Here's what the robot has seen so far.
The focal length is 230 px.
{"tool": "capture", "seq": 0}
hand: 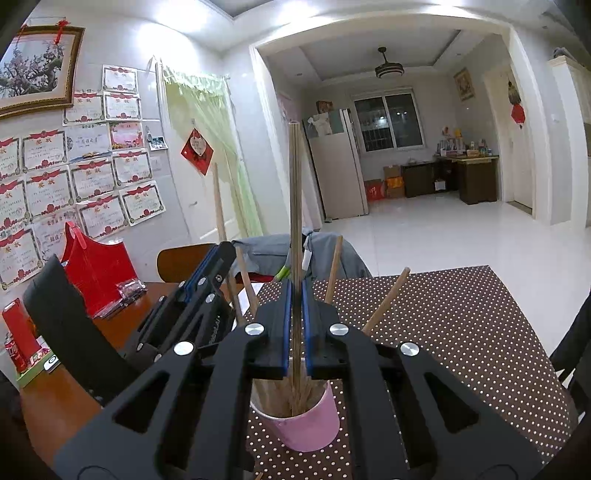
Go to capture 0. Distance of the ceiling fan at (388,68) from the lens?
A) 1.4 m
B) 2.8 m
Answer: B
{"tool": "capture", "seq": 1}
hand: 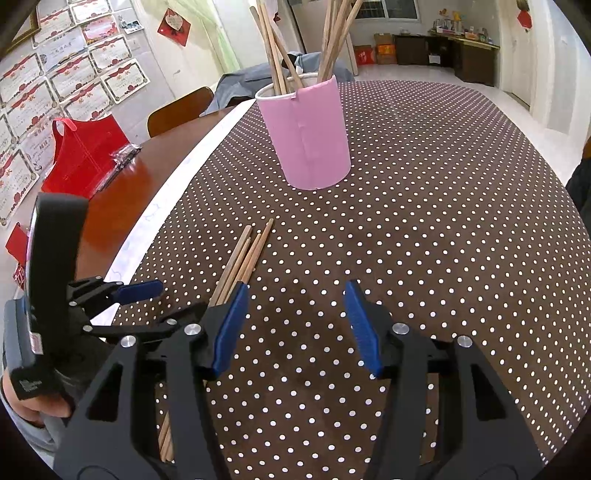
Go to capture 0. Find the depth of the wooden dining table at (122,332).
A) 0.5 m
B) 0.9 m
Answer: A
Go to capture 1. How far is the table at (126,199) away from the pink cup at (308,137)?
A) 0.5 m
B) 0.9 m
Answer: A
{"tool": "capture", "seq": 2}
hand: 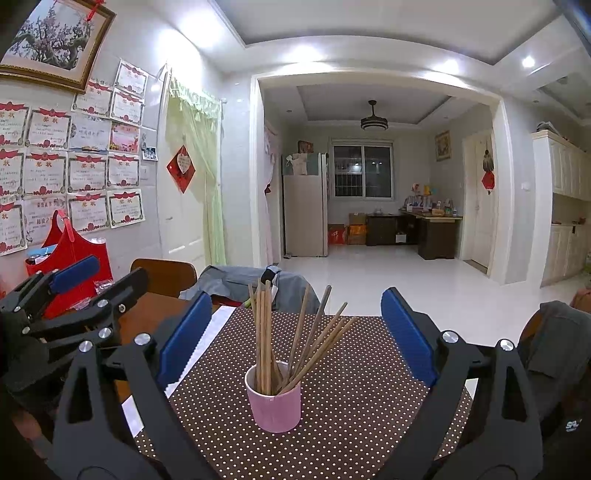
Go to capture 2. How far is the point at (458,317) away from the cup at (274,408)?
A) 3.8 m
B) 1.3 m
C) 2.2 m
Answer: C
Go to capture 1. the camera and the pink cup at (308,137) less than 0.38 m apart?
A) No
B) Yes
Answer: B
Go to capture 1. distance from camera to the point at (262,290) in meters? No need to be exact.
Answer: 0.2 m
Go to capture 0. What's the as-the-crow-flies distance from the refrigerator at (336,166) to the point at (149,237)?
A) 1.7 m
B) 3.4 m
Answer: B
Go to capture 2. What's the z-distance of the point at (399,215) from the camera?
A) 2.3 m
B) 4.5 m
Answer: B
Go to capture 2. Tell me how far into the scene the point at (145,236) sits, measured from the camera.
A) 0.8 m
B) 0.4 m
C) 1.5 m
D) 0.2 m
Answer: C
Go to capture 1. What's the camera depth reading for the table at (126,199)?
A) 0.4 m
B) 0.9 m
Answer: A
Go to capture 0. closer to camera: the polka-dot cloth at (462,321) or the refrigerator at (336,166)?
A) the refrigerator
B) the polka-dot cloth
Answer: B
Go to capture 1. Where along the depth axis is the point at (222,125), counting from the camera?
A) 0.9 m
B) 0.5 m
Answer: B
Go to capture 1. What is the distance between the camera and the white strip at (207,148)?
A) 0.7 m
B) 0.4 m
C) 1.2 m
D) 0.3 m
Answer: B
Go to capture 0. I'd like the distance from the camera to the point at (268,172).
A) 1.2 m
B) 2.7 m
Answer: B
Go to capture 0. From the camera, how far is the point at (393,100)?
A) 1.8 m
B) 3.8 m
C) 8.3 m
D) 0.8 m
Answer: B
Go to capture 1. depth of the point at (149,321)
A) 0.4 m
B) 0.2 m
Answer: B
